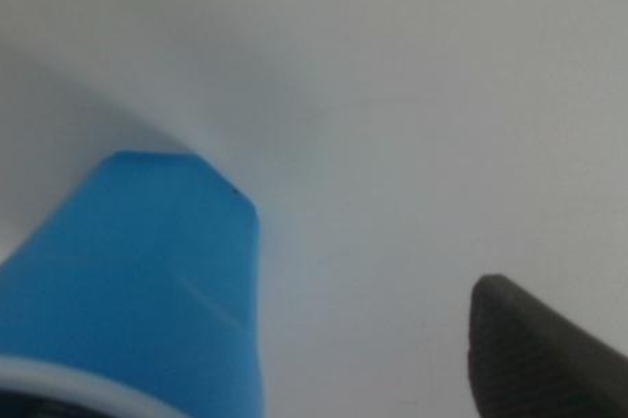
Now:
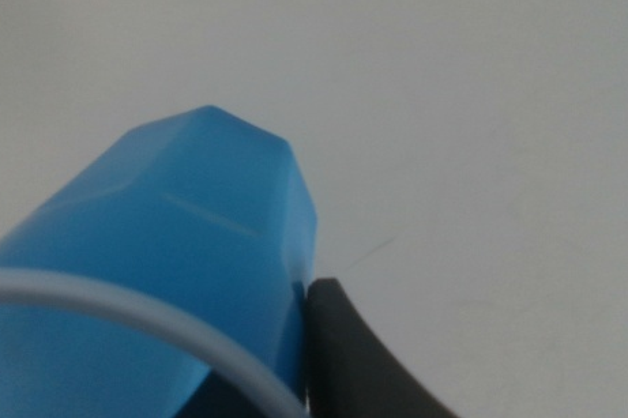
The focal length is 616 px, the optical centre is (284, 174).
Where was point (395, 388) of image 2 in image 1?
on the gripper
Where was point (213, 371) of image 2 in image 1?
on the gripper
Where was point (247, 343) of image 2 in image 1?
on the gripper
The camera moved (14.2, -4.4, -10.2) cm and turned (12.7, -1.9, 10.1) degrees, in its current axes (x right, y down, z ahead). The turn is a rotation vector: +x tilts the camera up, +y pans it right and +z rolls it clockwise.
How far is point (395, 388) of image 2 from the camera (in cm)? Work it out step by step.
Same point in image 1: it moves with the camera, so can't triangulate
Depth ≈ 8.0 cm
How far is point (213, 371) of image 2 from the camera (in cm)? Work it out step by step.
Same point in image 1: it moves with the camera, so can't triangulate
Depth ≈ 8.6 cm
